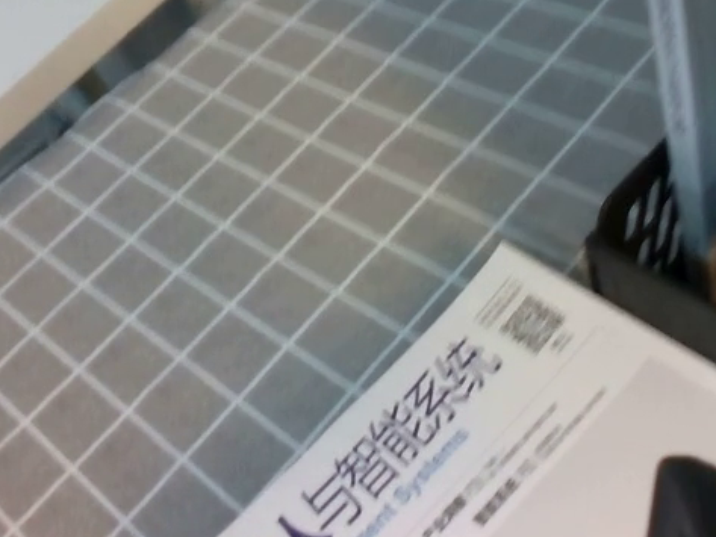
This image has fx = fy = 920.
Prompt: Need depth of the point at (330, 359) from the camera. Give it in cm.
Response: Roughly 46.1 centimeters from the viewpoint.

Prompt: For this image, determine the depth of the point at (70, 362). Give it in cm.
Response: 51.6 centimeters, roughly.

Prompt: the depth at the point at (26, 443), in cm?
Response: Maybe 49.1 centimeters.

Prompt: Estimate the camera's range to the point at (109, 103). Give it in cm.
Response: It's about 64.7 centimeters away.

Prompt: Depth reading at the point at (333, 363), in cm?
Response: Looks like 45.9 centimeters.

